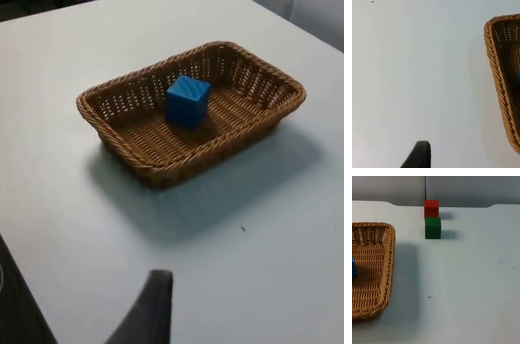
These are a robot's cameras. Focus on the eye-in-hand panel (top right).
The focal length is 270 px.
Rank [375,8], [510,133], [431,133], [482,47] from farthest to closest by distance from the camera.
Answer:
[375,8] → [482,47] → [431,133] → [510,133]

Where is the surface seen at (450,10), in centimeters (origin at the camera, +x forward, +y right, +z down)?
(69.1, 3.7, -18.6)

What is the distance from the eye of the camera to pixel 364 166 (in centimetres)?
43.8

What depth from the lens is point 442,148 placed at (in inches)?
17.27

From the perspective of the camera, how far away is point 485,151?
0.426 m

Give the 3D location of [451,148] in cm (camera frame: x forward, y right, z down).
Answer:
(43.6, 2.5, 10.3)

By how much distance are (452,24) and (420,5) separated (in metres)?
0.128

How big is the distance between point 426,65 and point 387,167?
226 millimetres

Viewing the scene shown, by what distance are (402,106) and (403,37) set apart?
203 millimetres

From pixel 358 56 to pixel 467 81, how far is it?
0.257 m

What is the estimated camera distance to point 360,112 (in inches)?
20.11

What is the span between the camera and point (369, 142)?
466 mm

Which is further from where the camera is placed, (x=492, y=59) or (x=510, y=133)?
(x=492, y=59)

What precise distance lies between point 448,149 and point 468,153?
1.28 inches

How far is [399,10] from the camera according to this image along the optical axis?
28.39 inches

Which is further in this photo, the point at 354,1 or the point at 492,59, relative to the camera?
the point at 354,1

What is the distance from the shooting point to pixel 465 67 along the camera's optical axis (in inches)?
21.67

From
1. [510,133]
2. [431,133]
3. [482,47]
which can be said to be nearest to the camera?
[510,133]

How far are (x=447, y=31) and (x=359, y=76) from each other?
0.222 m

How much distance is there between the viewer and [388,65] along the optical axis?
1.917 feet

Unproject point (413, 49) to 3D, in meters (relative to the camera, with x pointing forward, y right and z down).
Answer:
(0.611, -0.050, -0.078)

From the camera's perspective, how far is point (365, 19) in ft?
2.332

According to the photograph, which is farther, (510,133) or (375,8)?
(375,8)
